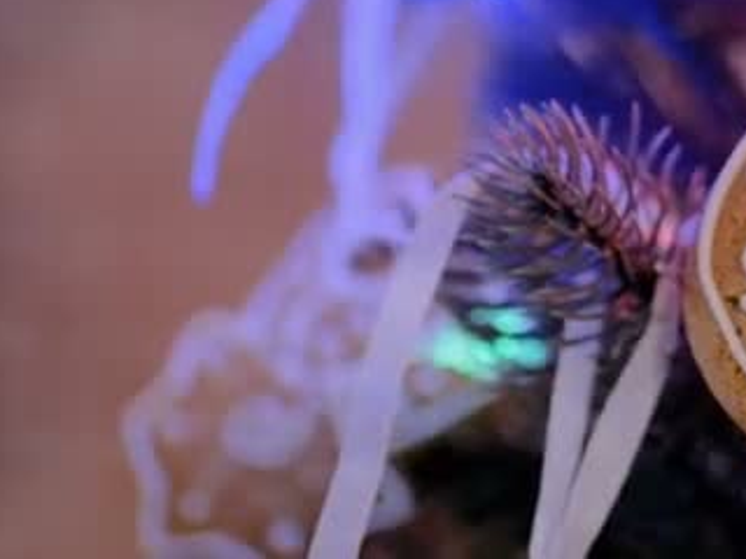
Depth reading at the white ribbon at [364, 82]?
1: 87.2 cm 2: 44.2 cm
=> 2: 44.2 cm
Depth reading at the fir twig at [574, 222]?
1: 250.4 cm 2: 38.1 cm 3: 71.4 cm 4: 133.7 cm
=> 2: 38.1 cm
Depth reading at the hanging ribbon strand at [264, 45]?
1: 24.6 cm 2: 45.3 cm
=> 2: 45.3 cm
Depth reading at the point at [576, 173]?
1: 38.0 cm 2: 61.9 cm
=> 1: 38.0 cm
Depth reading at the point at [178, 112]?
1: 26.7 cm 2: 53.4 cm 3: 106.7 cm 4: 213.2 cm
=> 2: 53.4 cm
